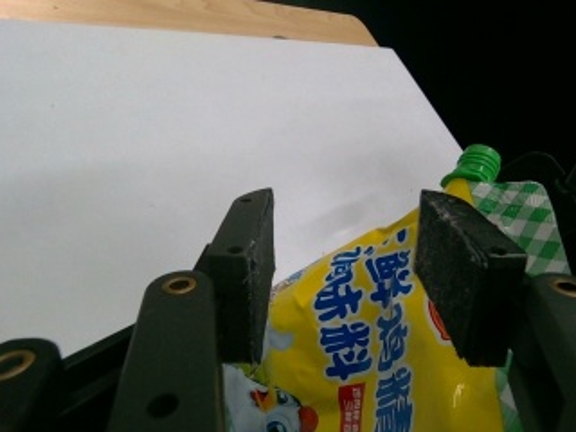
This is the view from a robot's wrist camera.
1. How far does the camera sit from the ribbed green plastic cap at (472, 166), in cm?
15.4 centimetres
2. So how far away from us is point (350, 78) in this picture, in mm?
511 millimetres
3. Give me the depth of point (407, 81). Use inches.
23.9 inches
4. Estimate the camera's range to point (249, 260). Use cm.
8.0 centimetres
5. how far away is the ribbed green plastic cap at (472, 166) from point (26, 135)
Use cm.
25.5 centimetres
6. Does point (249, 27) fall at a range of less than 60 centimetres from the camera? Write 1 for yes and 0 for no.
1
